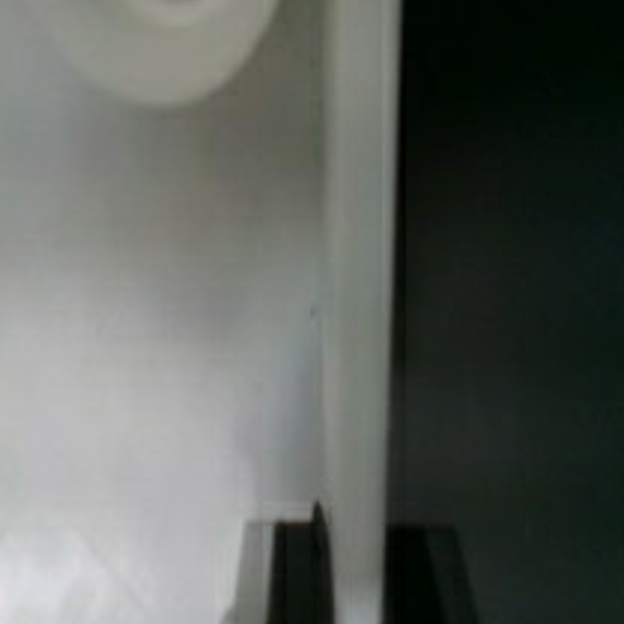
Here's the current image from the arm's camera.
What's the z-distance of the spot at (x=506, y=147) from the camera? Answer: The distance from the camera to the spot at (x=506, y=147) is 9.4 cm.
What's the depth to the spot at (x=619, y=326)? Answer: In camera coordinates, the spot at (x=619, y=326) has a depth of 10.5 cm.
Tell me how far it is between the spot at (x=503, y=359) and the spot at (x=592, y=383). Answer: The distance from the spot at (x=503, y=359) to the spot at (x=592, y=383) is 2.2 cm.
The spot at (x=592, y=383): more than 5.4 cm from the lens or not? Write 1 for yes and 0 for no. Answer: 1
